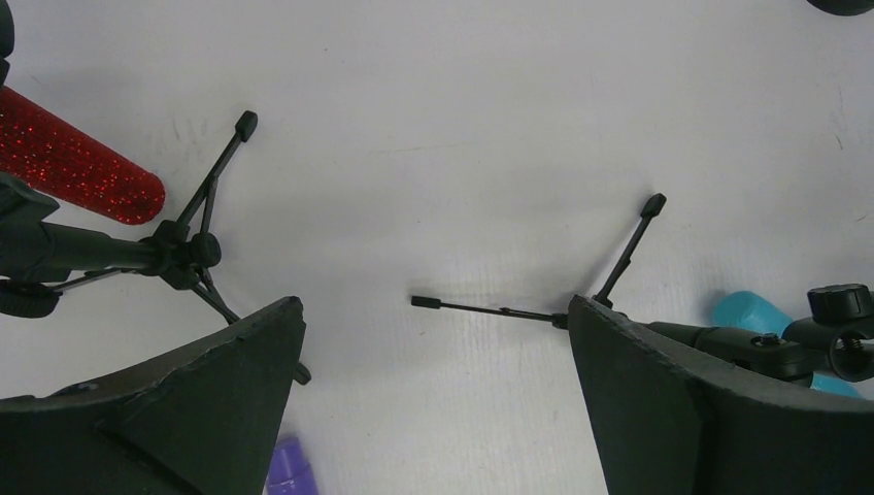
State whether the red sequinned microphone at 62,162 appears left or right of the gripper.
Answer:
Left
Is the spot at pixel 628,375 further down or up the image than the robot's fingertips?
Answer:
Down
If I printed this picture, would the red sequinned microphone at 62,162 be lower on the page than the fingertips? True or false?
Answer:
False
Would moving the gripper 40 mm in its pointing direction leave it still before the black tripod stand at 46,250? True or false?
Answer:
False
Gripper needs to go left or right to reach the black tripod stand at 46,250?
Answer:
Left
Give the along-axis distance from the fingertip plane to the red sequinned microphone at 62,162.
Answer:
Roughly 95 mm
